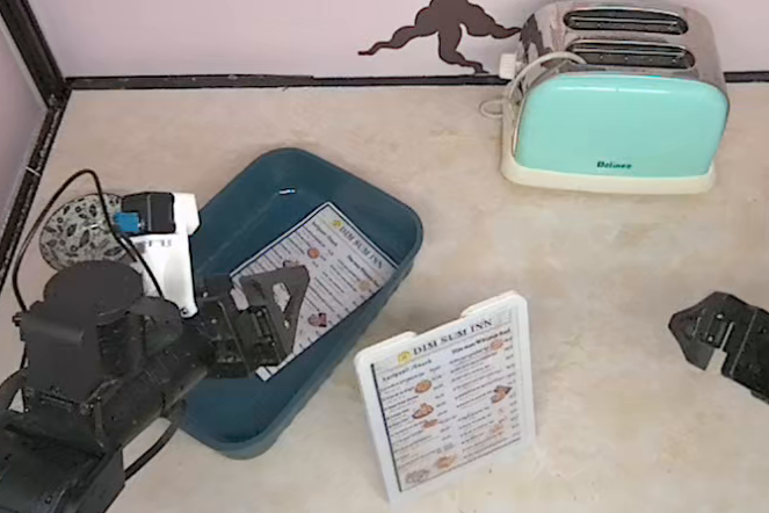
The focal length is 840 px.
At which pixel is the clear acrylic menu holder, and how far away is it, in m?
(456, 399), 0.803 m
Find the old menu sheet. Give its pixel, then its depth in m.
(449, 402), 0.803 m
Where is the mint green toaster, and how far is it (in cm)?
(610, 93), 99.4 cm
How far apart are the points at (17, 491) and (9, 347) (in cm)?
55.8
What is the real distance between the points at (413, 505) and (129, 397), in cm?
41.0
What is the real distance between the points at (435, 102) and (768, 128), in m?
0.476
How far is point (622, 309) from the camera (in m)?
1.004
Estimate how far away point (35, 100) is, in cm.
124.7
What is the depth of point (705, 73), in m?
0.999
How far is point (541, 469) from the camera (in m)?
0.877
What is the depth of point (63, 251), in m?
1.023
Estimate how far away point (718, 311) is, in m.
0.712
